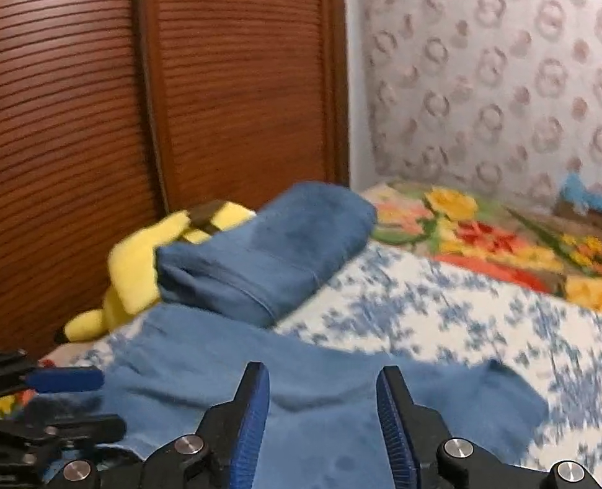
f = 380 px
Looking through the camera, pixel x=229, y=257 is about 41.3 cm away.
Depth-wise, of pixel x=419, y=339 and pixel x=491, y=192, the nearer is pixel x=419, y=339.
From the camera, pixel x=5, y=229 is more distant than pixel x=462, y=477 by 57.4 cm.
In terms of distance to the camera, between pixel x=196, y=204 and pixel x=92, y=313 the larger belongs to pixel x=196, y=204.
